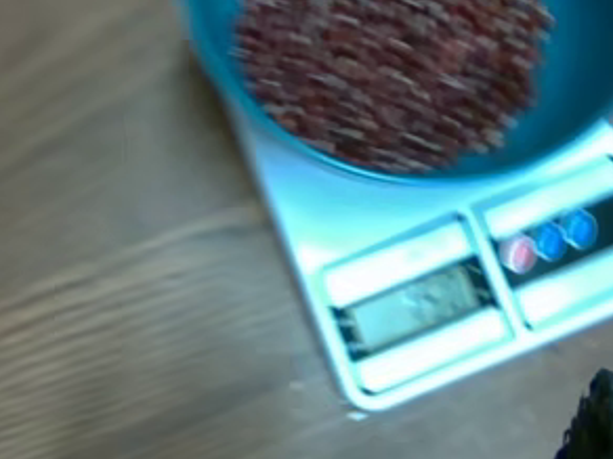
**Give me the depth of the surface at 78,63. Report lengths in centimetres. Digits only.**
31.7

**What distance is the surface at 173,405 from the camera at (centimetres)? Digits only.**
29.2

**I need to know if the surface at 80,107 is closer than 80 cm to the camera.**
yes

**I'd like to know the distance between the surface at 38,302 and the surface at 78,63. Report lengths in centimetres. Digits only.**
11.5

